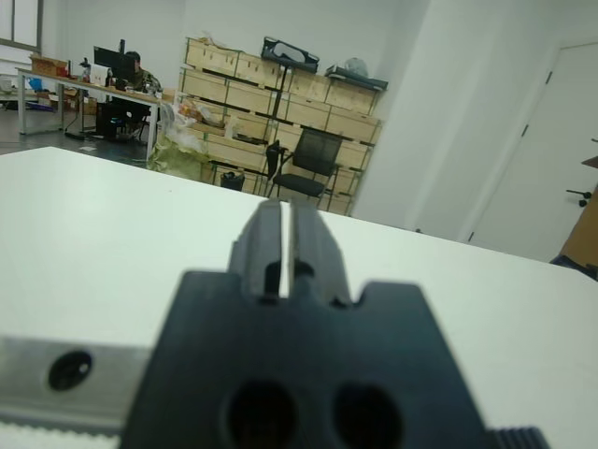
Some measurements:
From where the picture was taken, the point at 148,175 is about 53 cm away.
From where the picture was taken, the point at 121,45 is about 311 cm away.
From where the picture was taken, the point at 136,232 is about 34 cm away.
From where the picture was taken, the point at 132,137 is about 329 cm away.
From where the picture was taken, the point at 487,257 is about 59 cm away.
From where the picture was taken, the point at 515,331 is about 35 cm away.
